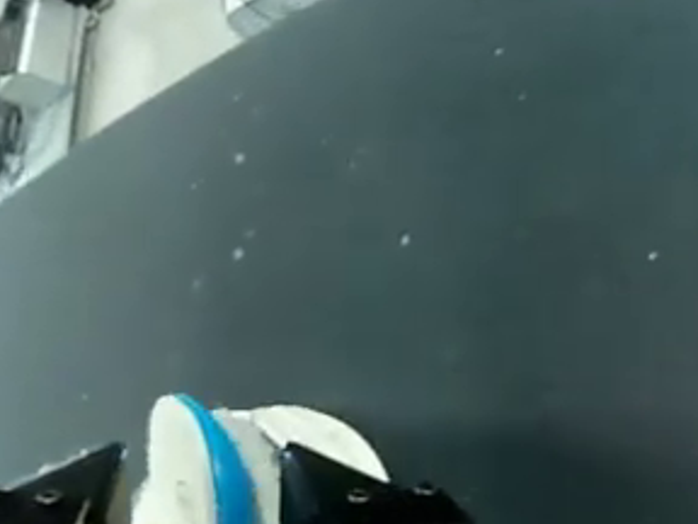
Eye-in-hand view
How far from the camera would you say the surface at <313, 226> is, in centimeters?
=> That's 19.5 cm.
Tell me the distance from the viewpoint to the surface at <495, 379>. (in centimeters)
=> Roughly 15.2 cm from the viewpoint.
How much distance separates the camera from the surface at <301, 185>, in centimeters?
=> About 20.1 cm.
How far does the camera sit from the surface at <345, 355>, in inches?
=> About 7.1 in from the camera.
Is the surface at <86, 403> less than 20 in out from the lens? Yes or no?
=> yes
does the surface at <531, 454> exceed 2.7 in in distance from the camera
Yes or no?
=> yes
